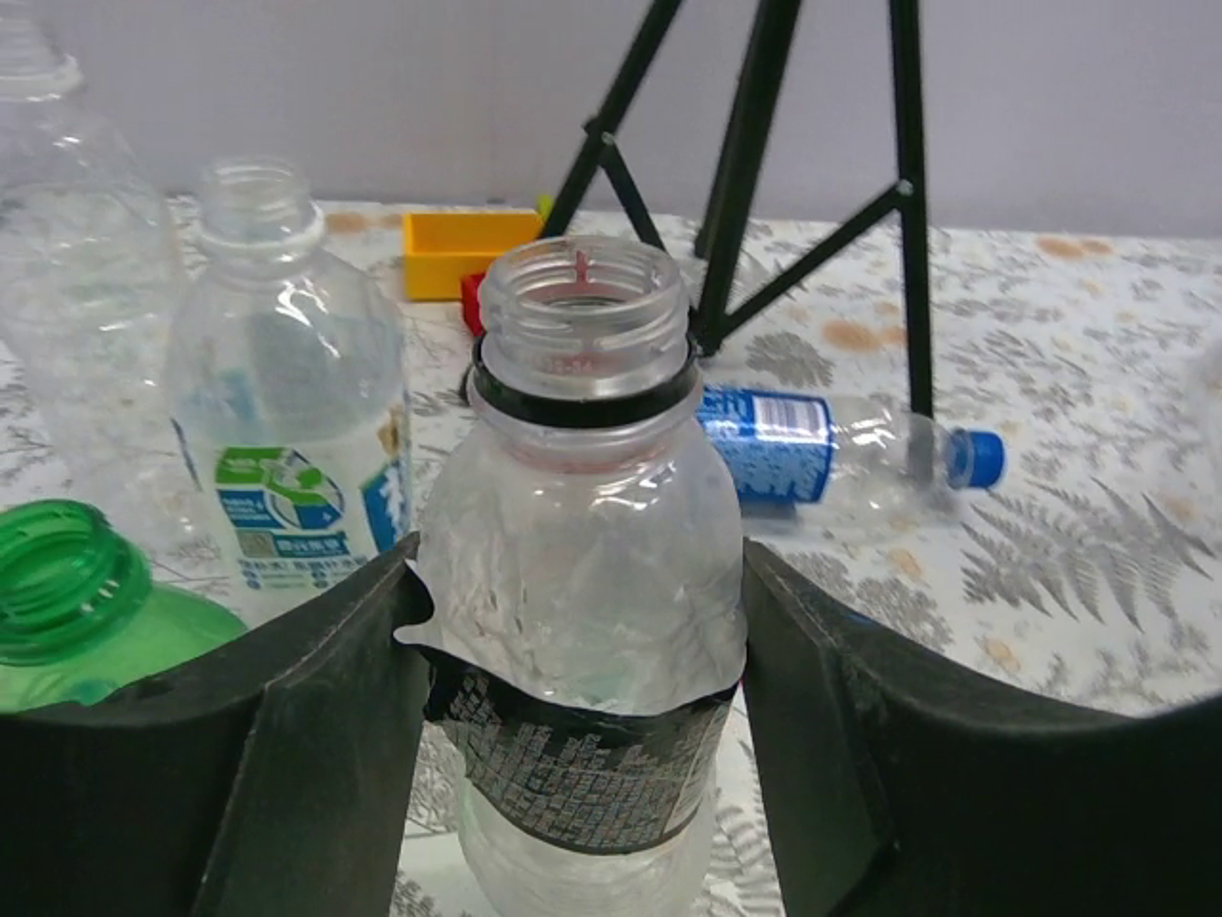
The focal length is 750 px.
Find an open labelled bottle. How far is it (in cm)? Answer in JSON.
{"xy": [289, 423], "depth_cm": 19.8}
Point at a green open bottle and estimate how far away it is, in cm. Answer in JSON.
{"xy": [77, 595], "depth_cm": 14.5}
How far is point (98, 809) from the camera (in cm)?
5.2
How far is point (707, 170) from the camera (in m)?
0.62
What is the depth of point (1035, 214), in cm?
68.8
